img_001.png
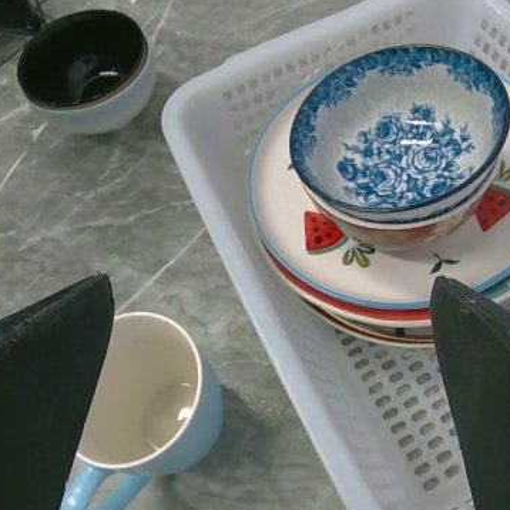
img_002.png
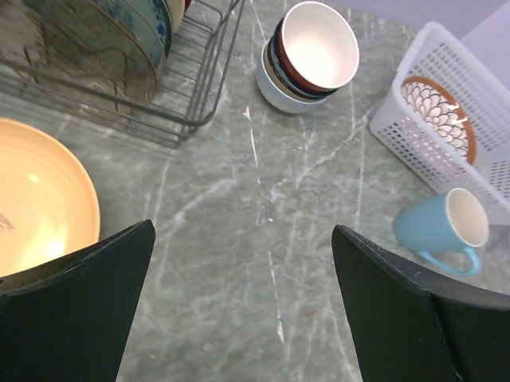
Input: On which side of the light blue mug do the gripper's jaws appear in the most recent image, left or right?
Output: Left
